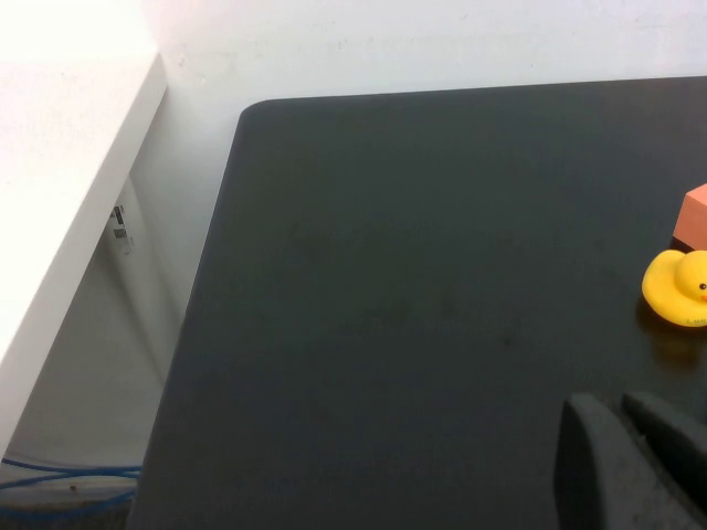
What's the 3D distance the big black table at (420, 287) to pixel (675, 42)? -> 402 millimetres.
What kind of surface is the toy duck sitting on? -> It is sitting on a dark, flat tabletop.
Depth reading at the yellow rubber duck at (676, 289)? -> 432 millimetres.
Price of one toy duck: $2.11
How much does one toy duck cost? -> $2.11
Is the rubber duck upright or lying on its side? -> It is upright.
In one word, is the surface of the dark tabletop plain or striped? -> Plain
